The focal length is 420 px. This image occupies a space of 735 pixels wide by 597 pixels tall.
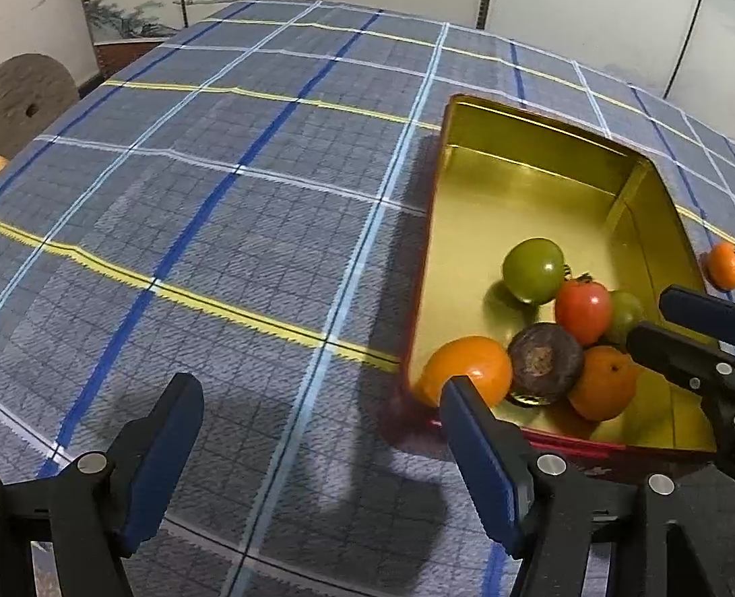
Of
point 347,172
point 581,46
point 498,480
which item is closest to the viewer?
point 498,480

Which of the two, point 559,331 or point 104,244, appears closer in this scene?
point 559,331

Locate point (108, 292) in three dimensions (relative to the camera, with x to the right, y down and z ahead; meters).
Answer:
(-0.147, -0.001, 0.204)

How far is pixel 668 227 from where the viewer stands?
0.234 metres

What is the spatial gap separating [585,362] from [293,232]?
0.179m

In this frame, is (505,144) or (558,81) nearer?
(505,144)

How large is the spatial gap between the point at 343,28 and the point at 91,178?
1.260ft

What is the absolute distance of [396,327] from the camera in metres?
0.213

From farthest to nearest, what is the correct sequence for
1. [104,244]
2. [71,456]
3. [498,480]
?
[104,244], [71,456], [498,480]

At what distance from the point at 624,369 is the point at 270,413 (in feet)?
0.565

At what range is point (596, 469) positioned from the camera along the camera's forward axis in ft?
0.485

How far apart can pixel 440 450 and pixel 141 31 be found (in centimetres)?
163.8

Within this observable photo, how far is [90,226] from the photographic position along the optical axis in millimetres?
230

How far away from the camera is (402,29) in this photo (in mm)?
482

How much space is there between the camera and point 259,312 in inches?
8.28

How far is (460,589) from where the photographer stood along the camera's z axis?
5.56 inches

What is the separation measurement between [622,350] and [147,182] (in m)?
0.323

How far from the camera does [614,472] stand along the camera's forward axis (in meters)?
0.152

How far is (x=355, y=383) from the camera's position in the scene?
193 mm

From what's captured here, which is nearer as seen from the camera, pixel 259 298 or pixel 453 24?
pixel 259 298

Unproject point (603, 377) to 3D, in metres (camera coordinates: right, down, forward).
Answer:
(0.115, 0.039, 0.174)

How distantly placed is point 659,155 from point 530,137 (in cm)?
23.4

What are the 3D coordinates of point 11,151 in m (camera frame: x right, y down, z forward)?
(-1.228, -0.498, 0.970)
